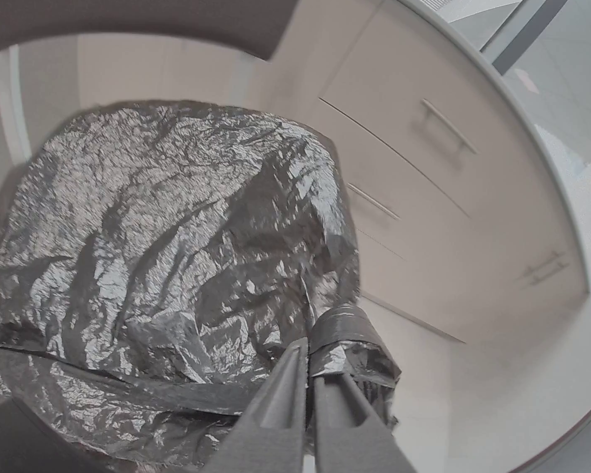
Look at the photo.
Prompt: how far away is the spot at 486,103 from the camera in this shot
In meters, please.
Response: About 0.263 m from the camera.

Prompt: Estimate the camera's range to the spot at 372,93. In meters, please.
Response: The depth is 0.335 m.

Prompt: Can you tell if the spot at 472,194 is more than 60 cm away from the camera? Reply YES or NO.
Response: NO.

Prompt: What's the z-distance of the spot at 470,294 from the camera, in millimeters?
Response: I'd say 626 mm.

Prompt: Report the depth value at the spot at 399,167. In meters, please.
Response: I'd estimate 0.423 m.

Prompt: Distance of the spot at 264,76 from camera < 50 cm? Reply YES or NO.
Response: YES.

